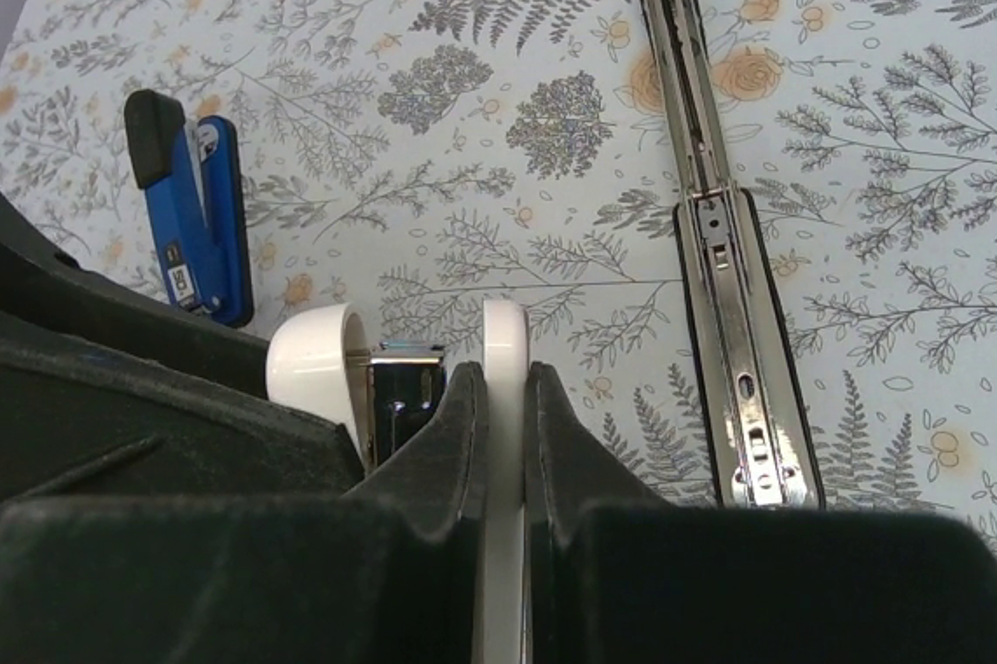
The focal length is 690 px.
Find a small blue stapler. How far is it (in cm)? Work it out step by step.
Location: (185, 163)
Edges: (148, 212), (242, 202)
Apparent span = √((242 − 148)² + (212 − 202)²) = 95 px
Physical span ≈ 5.5 cm
Distance from the camera = focal length × physical span / apparent span = 690 × 5.5 / 95 = 39.9 cm
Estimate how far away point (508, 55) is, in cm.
39.4
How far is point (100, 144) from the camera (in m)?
0.516
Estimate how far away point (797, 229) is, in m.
0.308
